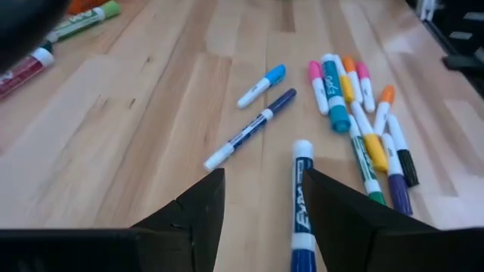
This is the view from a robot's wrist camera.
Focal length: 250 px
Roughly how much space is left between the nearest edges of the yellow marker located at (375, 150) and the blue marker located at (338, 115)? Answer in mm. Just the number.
11
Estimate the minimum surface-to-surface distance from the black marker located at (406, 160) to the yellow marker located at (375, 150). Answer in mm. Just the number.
13
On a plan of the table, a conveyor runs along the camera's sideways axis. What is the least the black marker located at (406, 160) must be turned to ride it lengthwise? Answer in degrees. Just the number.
81
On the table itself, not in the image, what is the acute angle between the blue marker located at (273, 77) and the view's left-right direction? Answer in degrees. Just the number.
48
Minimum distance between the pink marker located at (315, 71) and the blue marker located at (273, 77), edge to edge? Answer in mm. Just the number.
30
